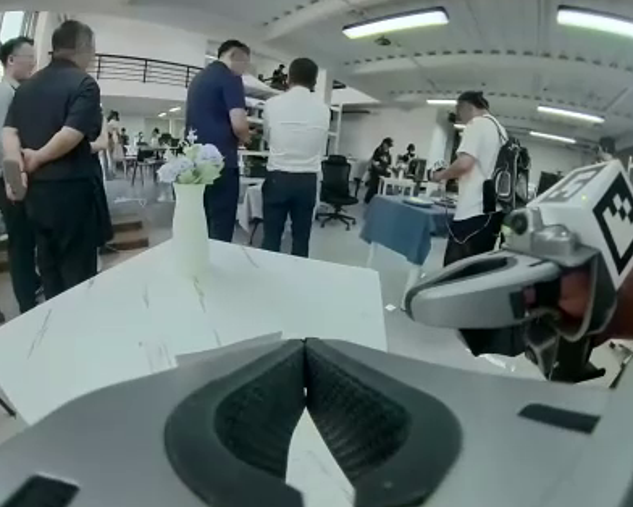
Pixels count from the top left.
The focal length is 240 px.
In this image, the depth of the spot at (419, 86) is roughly 438 centimeters.
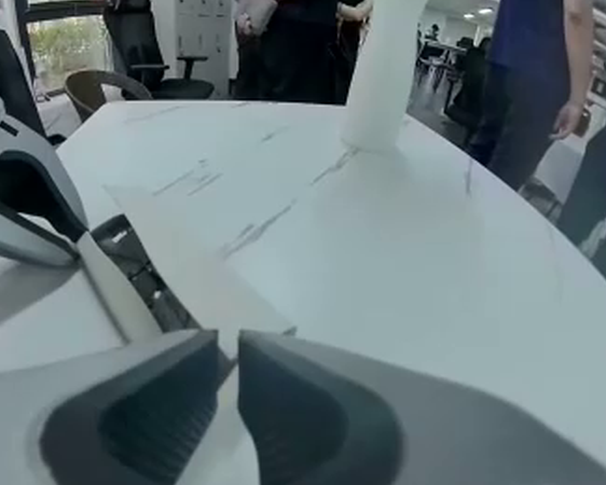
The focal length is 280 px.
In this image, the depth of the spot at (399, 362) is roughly 19 centimeters.
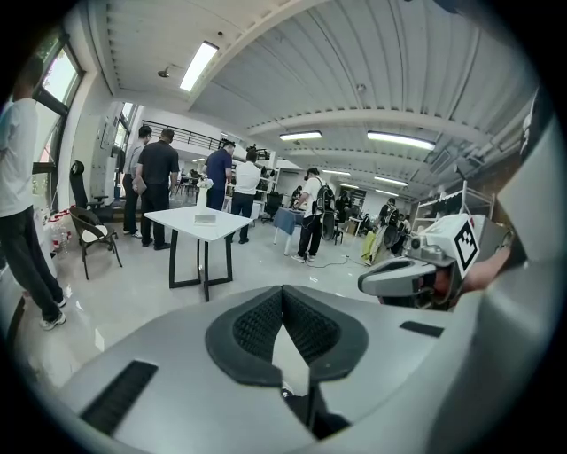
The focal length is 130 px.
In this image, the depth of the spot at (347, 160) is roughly 464 centimeters.
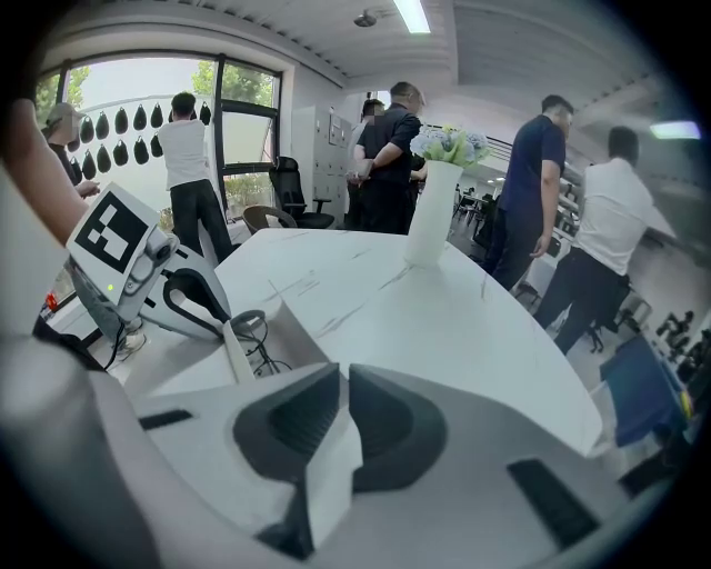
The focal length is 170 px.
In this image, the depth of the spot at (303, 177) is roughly 213 centimeters.
